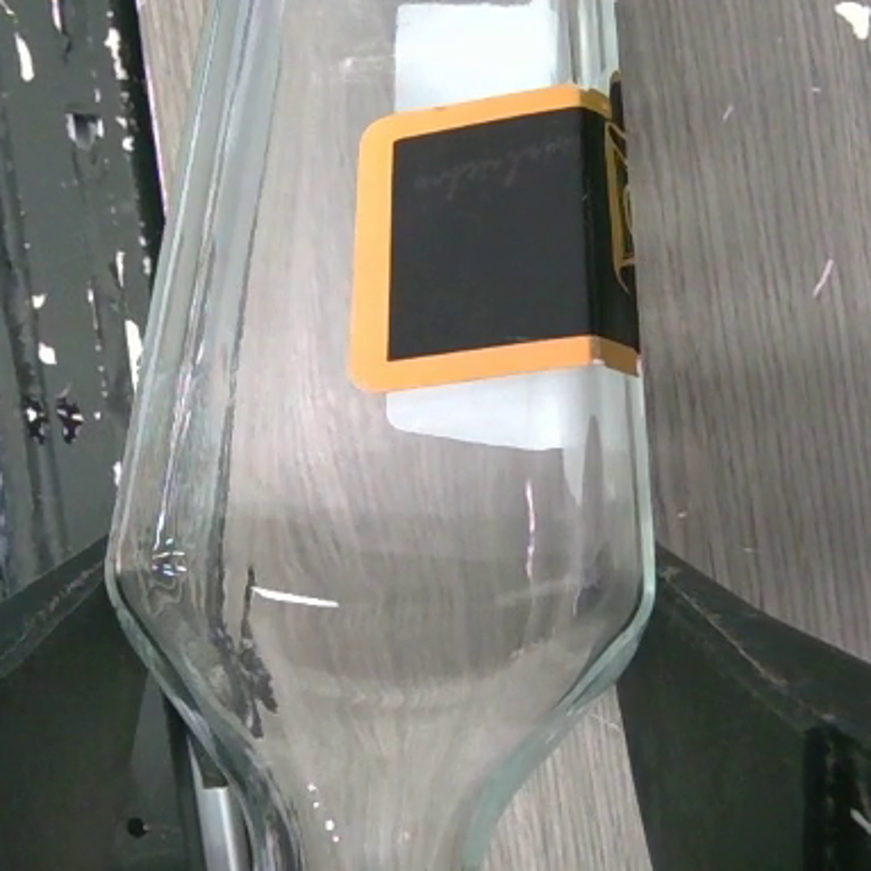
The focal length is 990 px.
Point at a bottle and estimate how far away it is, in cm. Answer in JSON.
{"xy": [378, 544], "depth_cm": 11.7}
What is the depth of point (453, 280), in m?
0.123
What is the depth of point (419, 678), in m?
0.115
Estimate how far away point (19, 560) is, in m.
0.300
